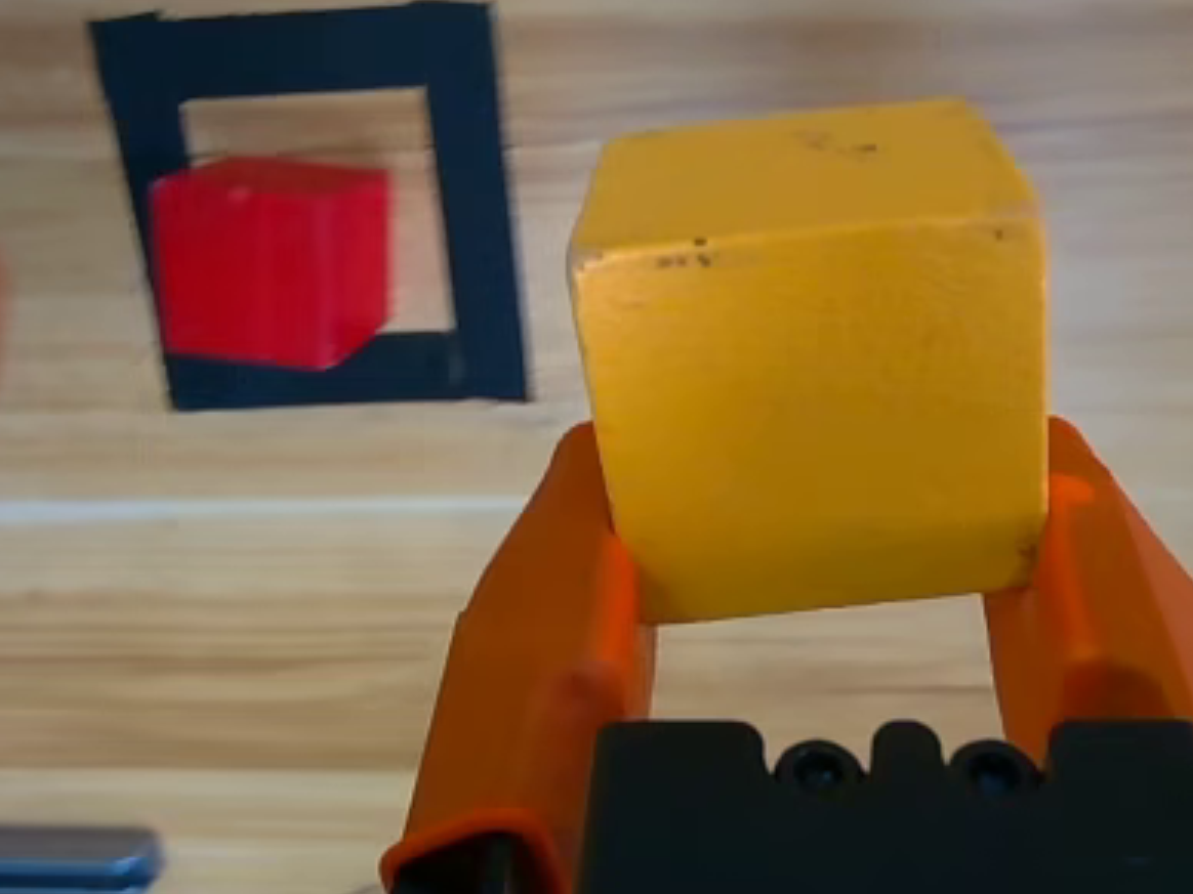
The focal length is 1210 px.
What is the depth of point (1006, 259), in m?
0.110
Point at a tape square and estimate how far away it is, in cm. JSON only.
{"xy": [471, 210], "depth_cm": 30.5}
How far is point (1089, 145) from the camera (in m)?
0.290
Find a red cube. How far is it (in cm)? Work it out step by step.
Position in the image: (269, 256)
Endpoints: (152, 264), (392, 264)
Size in pixels = 392 − 152 = 240 px
True size ≈ 5.5 cm
Depth = focal length × true size / size in pixels = 1210 × 5.5 / 240 = 27.7 cm
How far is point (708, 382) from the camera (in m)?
0.115
